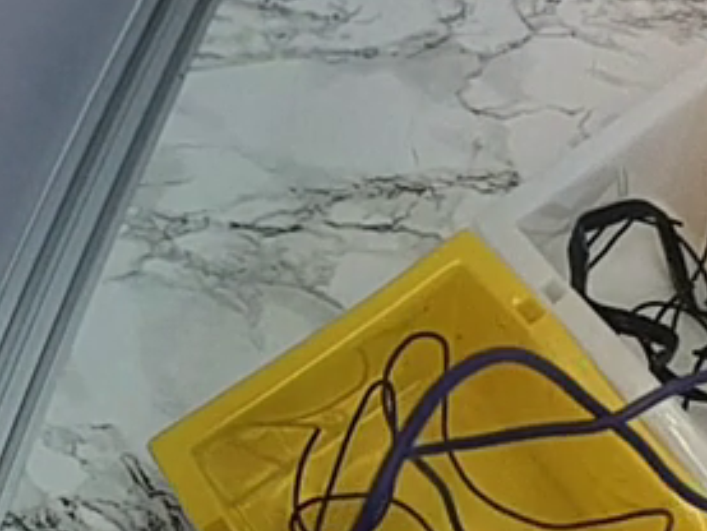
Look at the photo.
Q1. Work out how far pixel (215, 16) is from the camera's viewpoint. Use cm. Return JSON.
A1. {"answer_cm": 42.6}

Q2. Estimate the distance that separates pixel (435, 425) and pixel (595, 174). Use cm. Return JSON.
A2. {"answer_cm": 10.5}

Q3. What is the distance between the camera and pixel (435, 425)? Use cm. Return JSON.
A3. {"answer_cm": 30.8}

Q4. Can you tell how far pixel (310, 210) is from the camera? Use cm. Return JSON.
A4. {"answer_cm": 36.7}

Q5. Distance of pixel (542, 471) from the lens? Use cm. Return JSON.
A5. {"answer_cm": 29.9}

